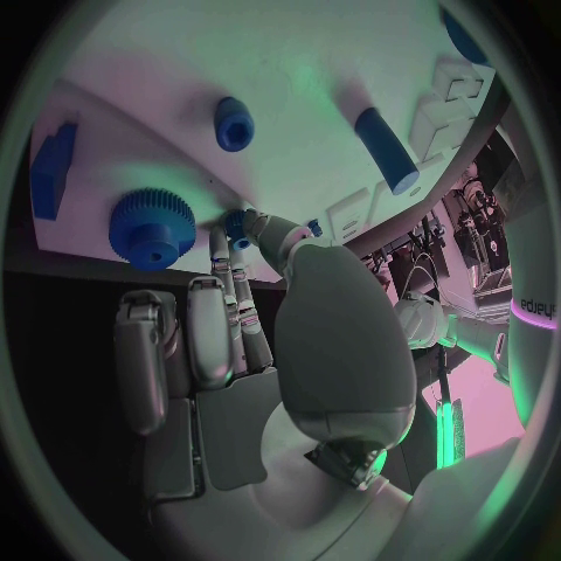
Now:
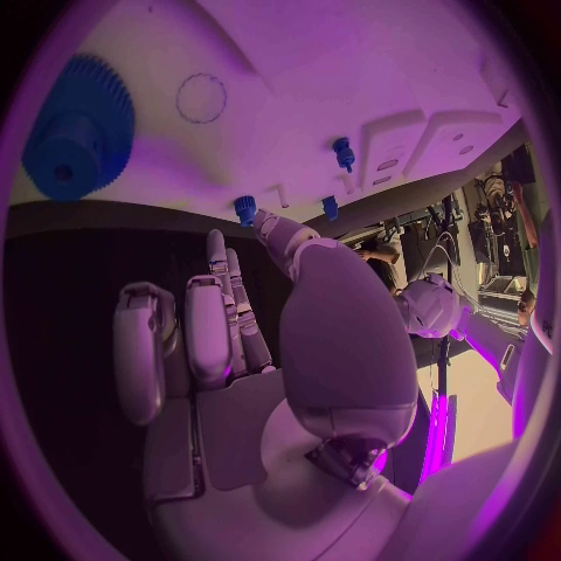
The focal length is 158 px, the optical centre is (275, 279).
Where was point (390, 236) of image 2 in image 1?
[379, 266]
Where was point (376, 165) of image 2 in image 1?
[341, 227]
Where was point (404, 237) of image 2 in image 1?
[392, 264]
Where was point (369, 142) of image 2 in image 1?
[331, 219]
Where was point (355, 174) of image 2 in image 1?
[328, 235]
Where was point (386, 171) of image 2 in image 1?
[350, 228]
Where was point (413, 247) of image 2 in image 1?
[401, 271]
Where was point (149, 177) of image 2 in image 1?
[190, 255]
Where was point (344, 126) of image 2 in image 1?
[313, 214]
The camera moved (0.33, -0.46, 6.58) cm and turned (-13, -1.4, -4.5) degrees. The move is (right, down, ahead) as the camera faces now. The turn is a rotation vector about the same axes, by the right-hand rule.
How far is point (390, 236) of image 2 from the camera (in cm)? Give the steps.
Same point in image 1: (379, 266)
Lens distortion: too large to triangulate
Depth ≈ 108.9 cm
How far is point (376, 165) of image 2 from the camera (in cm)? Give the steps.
Same point in image 1: (341, 227)
Lens distortion: too large to triangulate
Depth ≈ 12.6 cm
